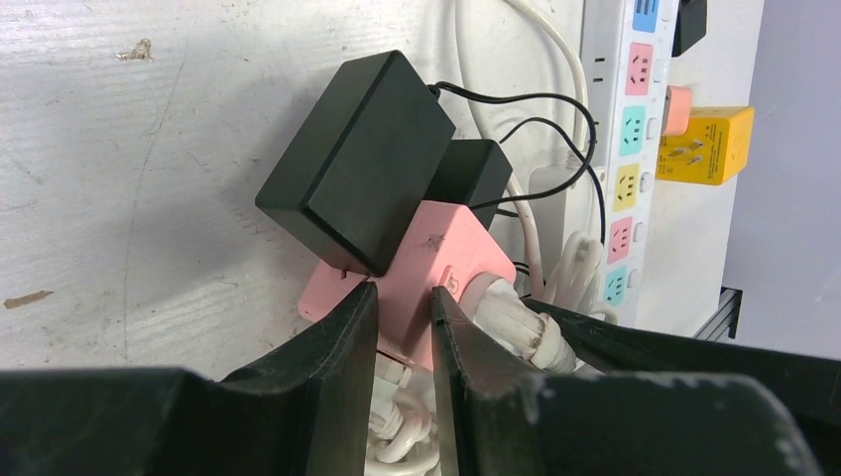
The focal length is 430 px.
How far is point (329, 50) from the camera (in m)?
0.19
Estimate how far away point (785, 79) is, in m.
0.56
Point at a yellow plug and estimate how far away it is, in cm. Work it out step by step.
Pixel: (702, 158)
Edge pixels: (701, 184), (709, 107)
Span in the image = √((709 - 701)² + (184 - 107)²) = 77 px
True span ≈ 6.9 cm
Distance from the camera = focal length · true span / span in the image = 430 · 6.9 / 77 = 38.5 cm
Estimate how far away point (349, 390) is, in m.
0.09
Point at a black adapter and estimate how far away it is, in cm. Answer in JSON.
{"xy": [342, 190], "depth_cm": 13.8}
